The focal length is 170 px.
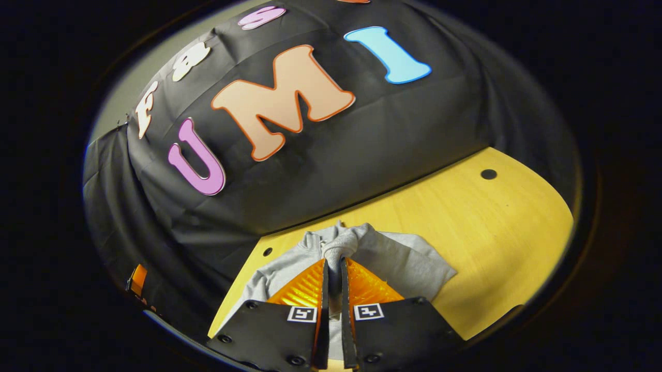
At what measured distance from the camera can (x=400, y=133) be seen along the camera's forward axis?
0.45 metres

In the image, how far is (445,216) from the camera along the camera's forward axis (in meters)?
0.33

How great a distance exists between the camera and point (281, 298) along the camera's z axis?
0.230 feet

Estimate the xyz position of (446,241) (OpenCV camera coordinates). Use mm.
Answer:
(244, 123, 277)

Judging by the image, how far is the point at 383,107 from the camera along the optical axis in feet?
1.38

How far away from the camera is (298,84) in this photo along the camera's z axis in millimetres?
400

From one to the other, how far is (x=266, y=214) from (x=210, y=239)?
15.22 inches

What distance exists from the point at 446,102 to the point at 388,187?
39.9 centimetres

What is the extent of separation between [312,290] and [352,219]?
46.5 centimetres

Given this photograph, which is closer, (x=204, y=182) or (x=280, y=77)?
(x=280, y=77)

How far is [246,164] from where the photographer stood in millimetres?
513

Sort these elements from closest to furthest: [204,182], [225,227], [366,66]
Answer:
[366,66]
[204,182]
[225,227]

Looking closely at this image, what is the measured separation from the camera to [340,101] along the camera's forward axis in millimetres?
429

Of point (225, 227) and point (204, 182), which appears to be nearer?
point (204, 182)

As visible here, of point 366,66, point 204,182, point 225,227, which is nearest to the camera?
point 366,66

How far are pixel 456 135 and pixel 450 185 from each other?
0.655 ft

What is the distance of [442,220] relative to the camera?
1.080 feet

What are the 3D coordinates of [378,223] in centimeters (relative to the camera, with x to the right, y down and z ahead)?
(13.5, 10.9, 45.6)

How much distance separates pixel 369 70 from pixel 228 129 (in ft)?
1.64

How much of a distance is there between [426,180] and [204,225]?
976 mm

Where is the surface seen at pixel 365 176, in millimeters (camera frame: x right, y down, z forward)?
(111, -50, 525)

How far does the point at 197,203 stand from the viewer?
0.58 m

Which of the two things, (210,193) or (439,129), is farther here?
(210,193)
